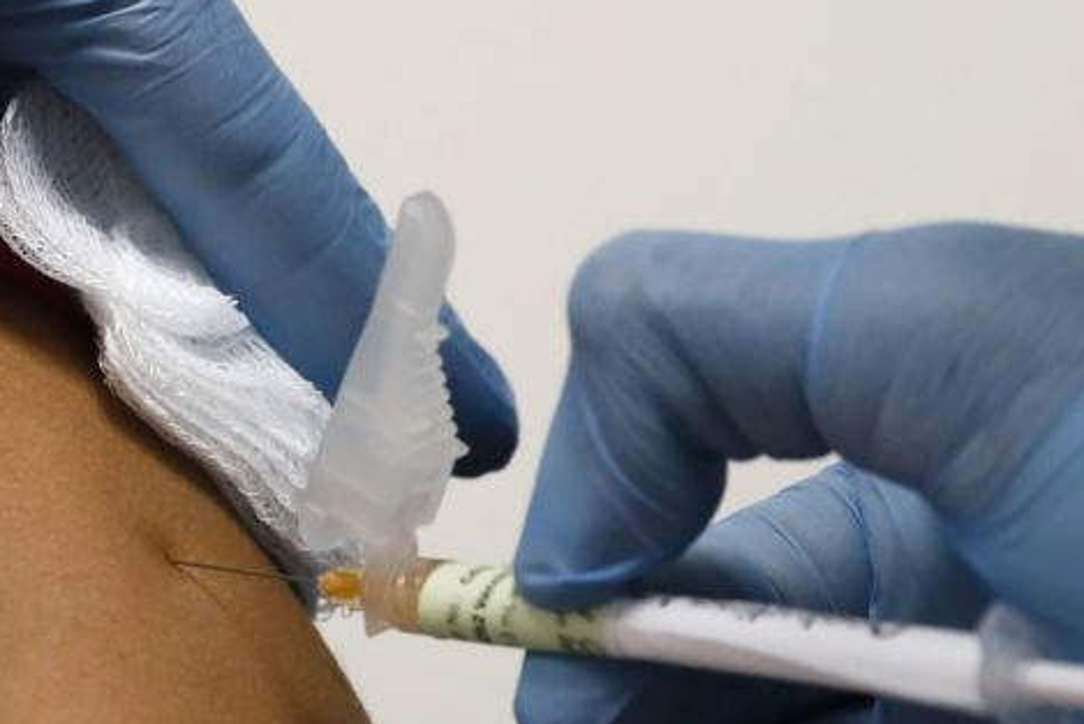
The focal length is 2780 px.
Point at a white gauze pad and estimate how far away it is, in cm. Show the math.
Pixel: (156, 313)
Edges: (8, 112), (329, 563)
Span in the image = sqrt((329 - 8)**2 + (563 - 112)**2) = 554 px
Actual span ~ 7.4 cm
Depth = focal length * actual span / span in the image = 2780 * 7.4 / 554 = 37.1 cm
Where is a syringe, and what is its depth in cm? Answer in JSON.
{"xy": [692, 632], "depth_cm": 31.1}
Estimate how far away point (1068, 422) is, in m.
0.310
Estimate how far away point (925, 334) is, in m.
0.314
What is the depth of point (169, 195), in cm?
39.2
